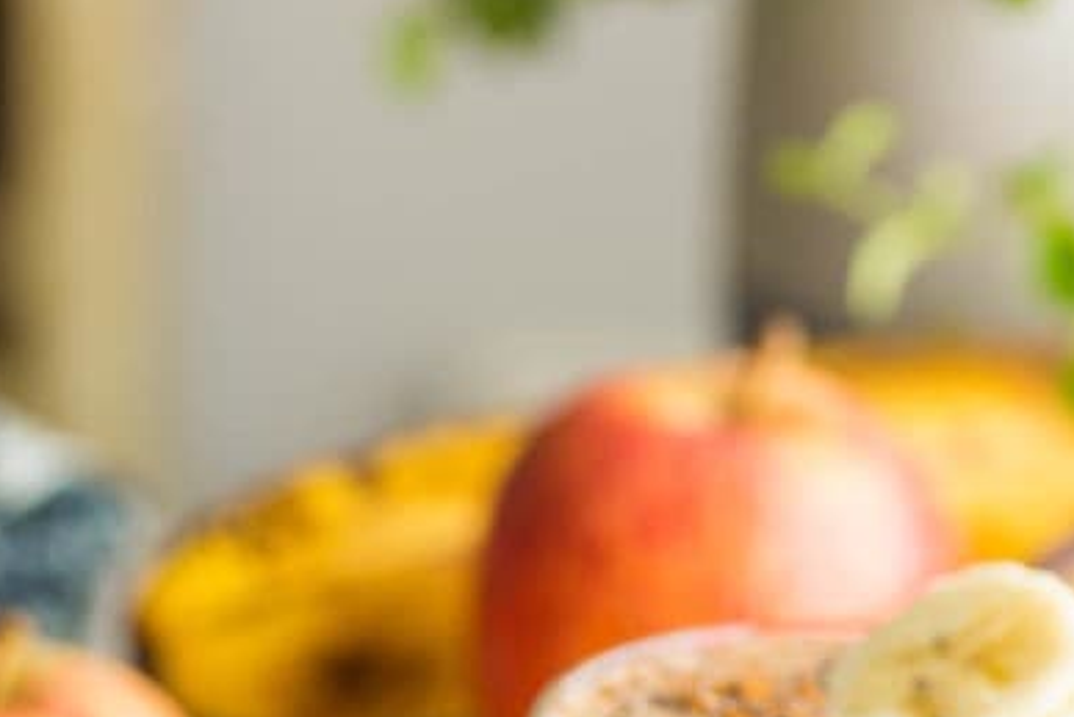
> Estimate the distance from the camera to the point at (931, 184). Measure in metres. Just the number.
0.921
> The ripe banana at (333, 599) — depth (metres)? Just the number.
0.901
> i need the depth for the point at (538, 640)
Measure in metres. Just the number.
0.825
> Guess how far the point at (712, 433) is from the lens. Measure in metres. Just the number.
0.823
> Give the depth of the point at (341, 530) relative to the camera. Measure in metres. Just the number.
0.927
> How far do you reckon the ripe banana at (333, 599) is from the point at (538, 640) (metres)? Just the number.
0.085
